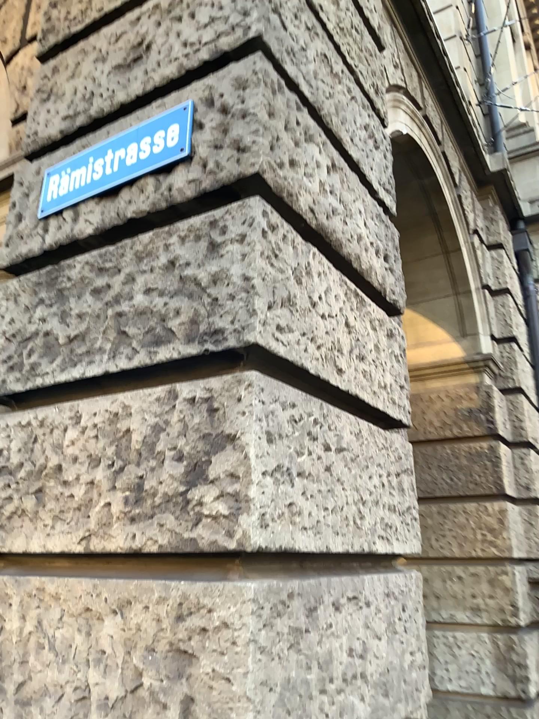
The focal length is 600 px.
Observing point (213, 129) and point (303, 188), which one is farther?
point (303, 188)

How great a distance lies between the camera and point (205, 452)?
1.51 meters

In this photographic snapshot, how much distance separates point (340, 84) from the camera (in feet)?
8.11

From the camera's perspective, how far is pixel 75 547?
65.2 inches

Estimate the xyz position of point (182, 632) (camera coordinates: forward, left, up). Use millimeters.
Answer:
(1389, 200, -652)

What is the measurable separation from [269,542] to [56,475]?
0.73 meters

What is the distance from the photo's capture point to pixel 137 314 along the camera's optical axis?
1.78 meters

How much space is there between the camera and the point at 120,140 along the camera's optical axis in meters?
2.06

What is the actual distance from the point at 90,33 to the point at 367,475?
202cm

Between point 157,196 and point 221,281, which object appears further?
point 157,196

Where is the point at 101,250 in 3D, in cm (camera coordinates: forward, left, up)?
(200, 56, 34)

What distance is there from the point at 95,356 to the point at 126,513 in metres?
0.51

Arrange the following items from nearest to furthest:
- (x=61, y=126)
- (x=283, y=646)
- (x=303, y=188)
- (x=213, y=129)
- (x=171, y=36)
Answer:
(x=283, y=646), (x=213, y=129), (x=303, y=188), (x=171, y=36), (x=61, y=126)

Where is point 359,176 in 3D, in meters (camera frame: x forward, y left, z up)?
(2.49, -0.38, 0.73)

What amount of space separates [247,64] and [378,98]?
1.37m

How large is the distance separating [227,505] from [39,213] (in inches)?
54.7

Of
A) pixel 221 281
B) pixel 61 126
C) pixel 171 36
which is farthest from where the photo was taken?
pixel 61 126

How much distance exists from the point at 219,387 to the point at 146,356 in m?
0.29

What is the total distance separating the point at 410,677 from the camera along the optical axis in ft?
6.68

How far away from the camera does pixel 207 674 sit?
4.37 feet

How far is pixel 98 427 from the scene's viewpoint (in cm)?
174

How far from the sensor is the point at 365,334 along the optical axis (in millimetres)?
2234

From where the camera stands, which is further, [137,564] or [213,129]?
[213,129]
